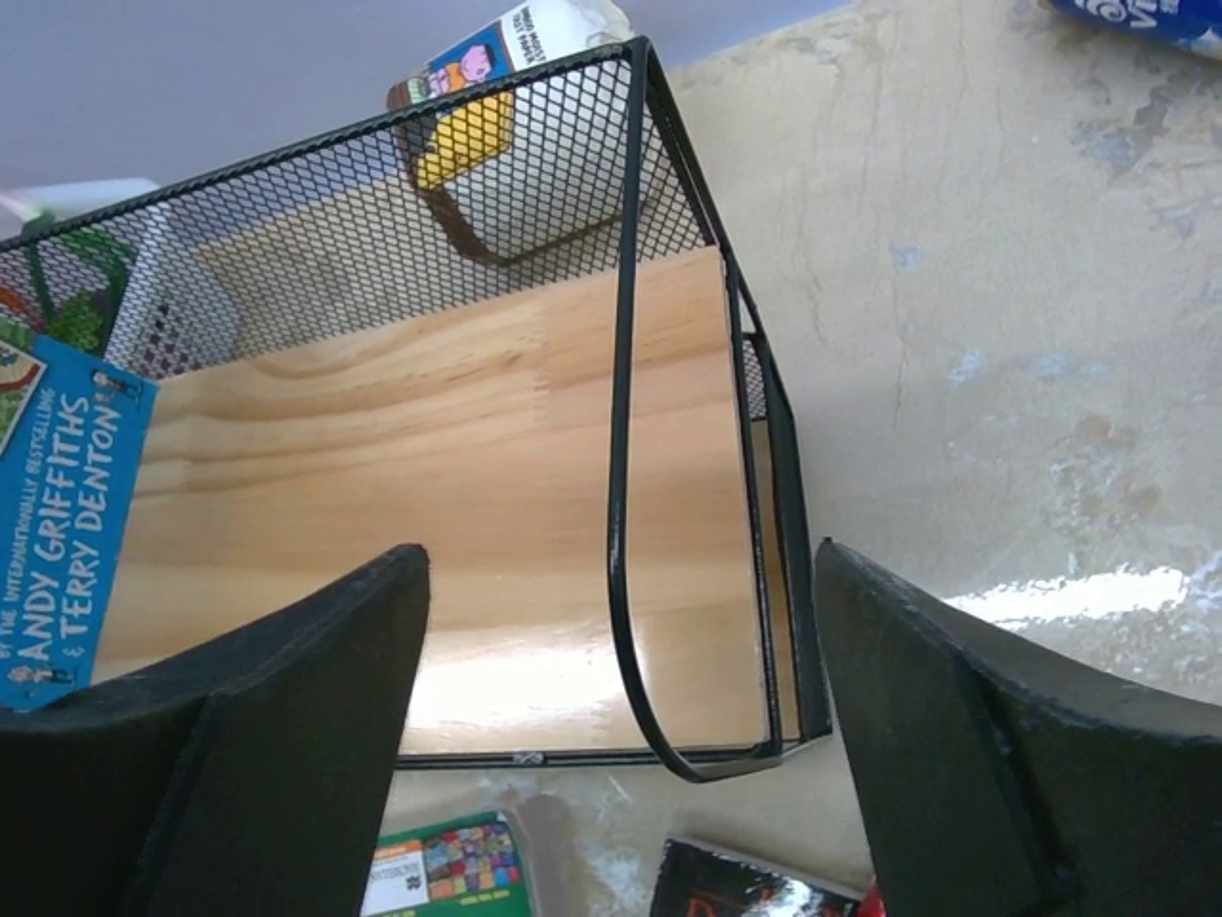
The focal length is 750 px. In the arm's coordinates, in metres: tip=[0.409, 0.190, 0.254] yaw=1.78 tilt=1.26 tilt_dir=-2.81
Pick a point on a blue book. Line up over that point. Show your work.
Blue book: at (73, 411)
Where the gripper would land: (619, 560)
Offset right in the picture ≈ -0.222 m
Offset up in the picture ≈ 0.079 m
Picture right, in the arm's axes = (cos(yaw), sin(yaw)) = (cos(1.78), sin(1.78)) = (-0.208, 0.978)
Picture up, in the arm's axes = (-sin(yaw), cos(yaw)) = (-0.978, -0.208)
Move = offset right × picture right + offset up × picture up = -0.222 × (-0.208, 0.978) + 0.079 × (-0.978, -0.208) = (-0.031, -0.234) m
New position = tip + move = (0.409, 0.190) + (-0.031, -0.234) = (0.378, -0.044) m
Length of the move = √((-0.031)² + (-0.234)²) = 0.236 m
Lined up to begin with (within 0.02 m)? 0.236 ≥ 0.02, so no
